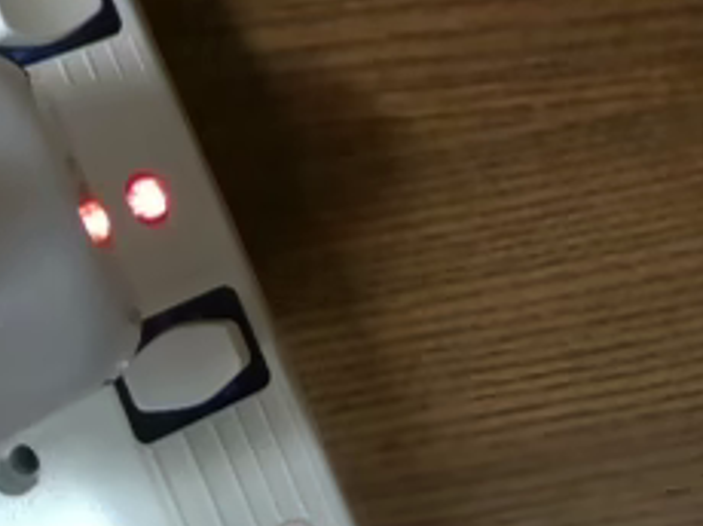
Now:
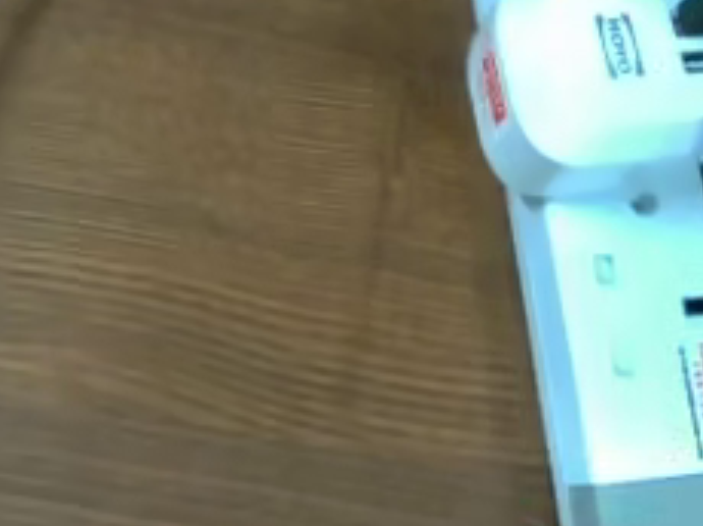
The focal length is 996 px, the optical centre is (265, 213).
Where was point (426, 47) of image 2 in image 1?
out of view
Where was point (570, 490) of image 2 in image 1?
out of view
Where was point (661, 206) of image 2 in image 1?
[48, 463]
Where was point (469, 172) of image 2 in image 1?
out of view
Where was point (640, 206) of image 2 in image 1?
[12, 475]
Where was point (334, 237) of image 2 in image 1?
out of view
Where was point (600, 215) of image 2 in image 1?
out of view
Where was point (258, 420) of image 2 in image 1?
out of view
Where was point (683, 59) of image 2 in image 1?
out of view
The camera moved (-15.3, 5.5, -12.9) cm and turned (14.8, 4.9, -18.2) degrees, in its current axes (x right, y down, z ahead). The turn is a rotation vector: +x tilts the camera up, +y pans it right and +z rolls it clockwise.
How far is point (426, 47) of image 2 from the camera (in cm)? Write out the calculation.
Match in image 1: out of view, so can't triangulate
Estimated depth ~ 28.0 cm
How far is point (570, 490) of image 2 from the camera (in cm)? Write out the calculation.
Match in image 1: out of view, so can't triangulate
Estimated depth ~ 24.1 cm
